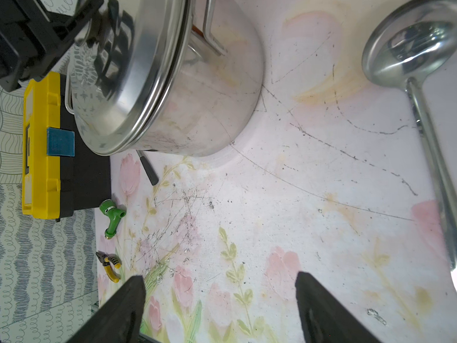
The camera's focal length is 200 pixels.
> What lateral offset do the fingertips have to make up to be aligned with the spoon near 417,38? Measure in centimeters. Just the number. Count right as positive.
+17.7
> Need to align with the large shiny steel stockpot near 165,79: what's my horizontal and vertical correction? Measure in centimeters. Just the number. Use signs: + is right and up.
[-5.0, +7.8]
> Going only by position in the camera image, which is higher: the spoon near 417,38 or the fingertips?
the spoon near 417,38
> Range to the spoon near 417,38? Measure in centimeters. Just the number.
17.6
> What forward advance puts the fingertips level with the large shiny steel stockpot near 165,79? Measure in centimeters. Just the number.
13.4
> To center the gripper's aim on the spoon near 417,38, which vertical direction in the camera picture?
up
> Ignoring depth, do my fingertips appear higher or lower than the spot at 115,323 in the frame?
higher
